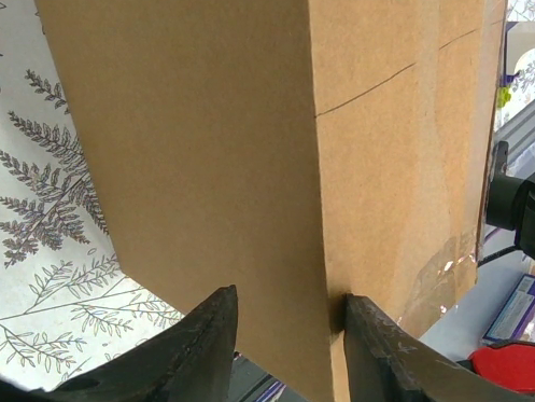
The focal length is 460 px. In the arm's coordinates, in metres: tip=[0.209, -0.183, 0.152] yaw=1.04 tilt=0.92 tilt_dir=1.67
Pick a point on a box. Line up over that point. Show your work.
Box: at (282, 102)
Going straight down, the gripper lands at: (282, 300)
Offset right in the picture ~ -0.008 m
Offset up in the picture ~ 0.064 m
Picture right, in the arm's axes = (cos(yaw), sin(yaw)) = (cos(1.04), sin(1.04)) = (0.506, 0.862)
Picture up, in the arm's axes = (-sin(yaw), cos(yaw)) = (-0.862, 0.506)
Move = offset right * picture right + offset up * picture up = -0.008 * (0.506, 0.862) + 0.064 * (-0.862, 0.506) = (-0.059, 0.025) m
New position = tip + move = (0.209, -0.183) + (-0.059, 0.025) = (0.150, -0.158) m
Distance to move = sqrt((-0.059)**2 + 0.025**2) = 0.064 m
Already lined up (within 0.02 m)? 0.064 >= 0.02, so no
